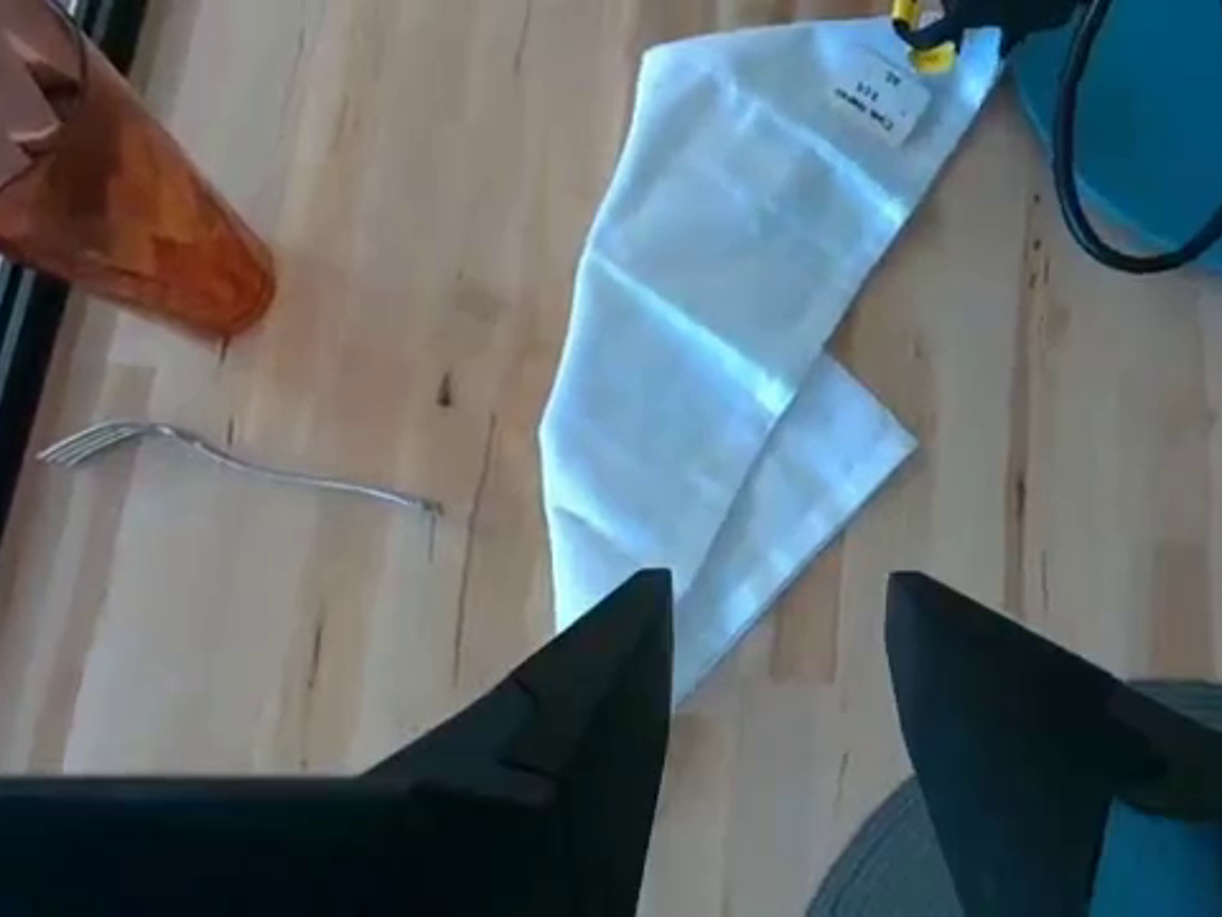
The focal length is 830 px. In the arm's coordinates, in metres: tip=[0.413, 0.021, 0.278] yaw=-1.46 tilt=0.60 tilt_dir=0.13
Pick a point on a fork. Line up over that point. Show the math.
Fork: pixel (238, 467)
Where the gripper would land: (732, 659)
Gap right in the picture: about -0.243 m
Gap up in the picture: about 0.091 m
Picture right, in the arm's axes = (cos(yaw), sin(yaw)) = (cos(-1.46), sin(-1.46)) = (0.111, -0.994)
Picture up, in the arm's axes = (-sin(yaw), cos(yaw)) = (0.994, 0.111)
Move = gap right * picture right + gap up * picture up = -0.243 * (0.111, -0.994) + 0.091 * (0.994, 0.111) = (0.063, 0.252) m
Target = tip + move = (0.413, 0.021) + (0.063, 0.252) = (0.476, 0.273) m
Length of the move = sqrt(0.063^2 + 0.252^2) = 0.260 m
Lined up already (within 0.02 m)? 0.260 >= 0.02, so no
